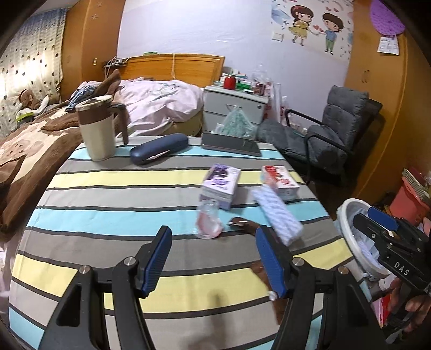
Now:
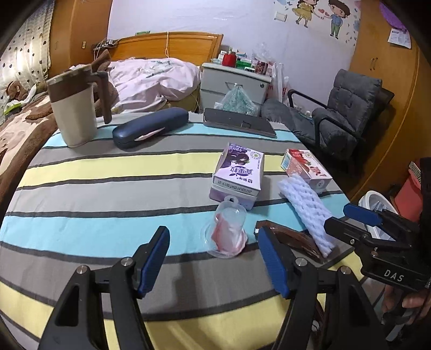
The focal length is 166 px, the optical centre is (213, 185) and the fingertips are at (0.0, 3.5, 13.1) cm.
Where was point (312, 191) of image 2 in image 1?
[276, 196]
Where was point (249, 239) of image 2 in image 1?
[224, 229]
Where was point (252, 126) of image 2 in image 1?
[241, 147]
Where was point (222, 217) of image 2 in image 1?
[204, 211]
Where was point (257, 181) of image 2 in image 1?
[231, 189]
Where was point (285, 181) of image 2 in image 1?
[257, 189]
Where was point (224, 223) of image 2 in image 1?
[205, 214]
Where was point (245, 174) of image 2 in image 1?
[223, 184]
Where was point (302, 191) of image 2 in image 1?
[268, 196]
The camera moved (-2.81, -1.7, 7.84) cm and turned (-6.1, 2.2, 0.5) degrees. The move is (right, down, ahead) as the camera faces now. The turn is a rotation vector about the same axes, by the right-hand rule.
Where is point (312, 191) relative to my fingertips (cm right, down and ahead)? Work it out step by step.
In image 1: (276, 196)
Lens distortion: too large to triangulate
Depth ≈ 17.5 cm
Right of the camera ≈ 11.9 cm
Down from the camera ≈ 0.7 cm
Offset = (right, down, depth) − fingertips = (11.9, 0.7, 17.5) − (0.0, 3.5, 13.1) = (11.9, -2.8, 4.4) cm
Would the fingertips close on that exact spot? no
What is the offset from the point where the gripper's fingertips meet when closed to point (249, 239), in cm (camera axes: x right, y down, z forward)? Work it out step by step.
In image 1: (224, 229)
Lens distortion: small
Without the rotation = (224, 229) rotated by (6.1, -2.2, -0.5) degrees = (218, 210)
Parallax in x = 218 − 249 = -31 px
Pixels from centre = 218 − 213 = 5 px
Depth = (focal length × move right − pixels from centre × move ahead) / parallax = (166 × (-2.81) − 5 × 7.84) / (-31) = (-466.46 − 39.2) / (-31) = -505.66 / (-31) = 16.3 cm
Right of the camera ≈ 3.7 cm
Down from the camera ≈ 5.6 cm
Offset = (right, down, depth) − fingertips = (3.7, 5.6, 16.3) − (0.0, 3.5, 13.1) = (3.7, 2.1, 3.2) cm
Would the fingertips close on that exact spot? no
